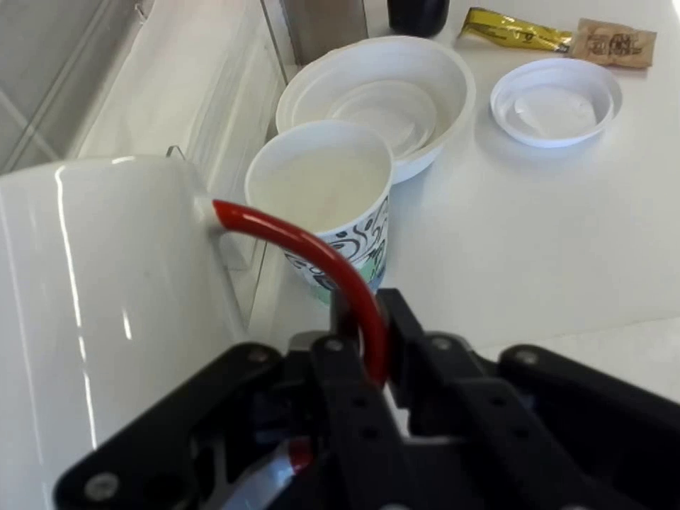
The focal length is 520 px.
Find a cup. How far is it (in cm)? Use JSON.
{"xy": [319, 176], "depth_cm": 33.5}
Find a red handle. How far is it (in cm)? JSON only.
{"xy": [241, 218], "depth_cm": 15.3}
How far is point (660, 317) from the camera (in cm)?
31.8
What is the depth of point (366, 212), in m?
0.276
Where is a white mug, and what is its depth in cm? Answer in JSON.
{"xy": [105, 312], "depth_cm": 13.0}
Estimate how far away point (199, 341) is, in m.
0.143
